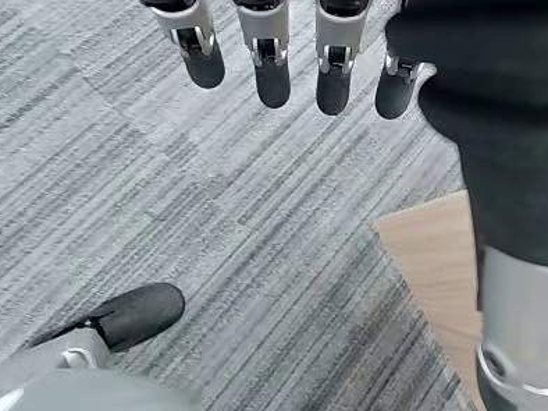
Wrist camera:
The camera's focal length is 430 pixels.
1. the depth at the point at (167, 70)?
0.637 m
2. Tell me the distance from the viewpoint to the point at (141, 315).
0.546 m
3. Please identify which of the point at (111, 393) and the point at (205, 332) is nearest the camera.
the point at (111, 393)
4. the point at (303, 135) vs the point at (345, 49), which is further away
the point at (303, 135)
5. Estimate the distance from the camera to the point at (326, 102).
0.185 m
